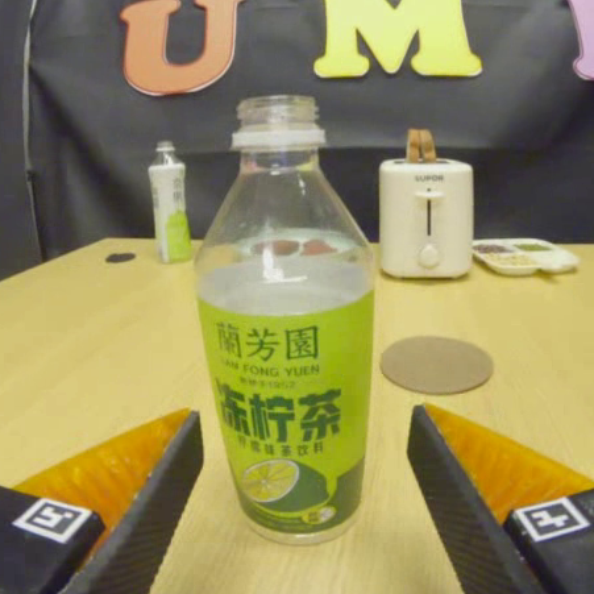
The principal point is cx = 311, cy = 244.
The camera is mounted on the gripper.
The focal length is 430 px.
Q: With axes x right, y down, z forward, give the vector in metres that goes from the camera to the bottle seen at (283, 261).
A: (-0.007, 0.005, 0.115)
